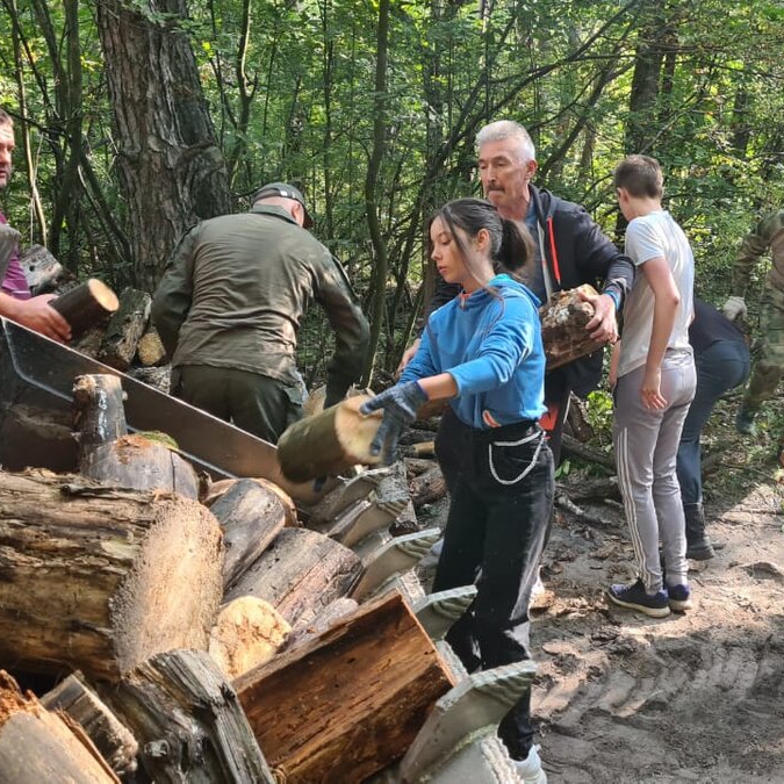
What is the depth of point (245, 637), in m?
3.092
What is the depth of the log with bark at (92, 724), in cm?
219.9
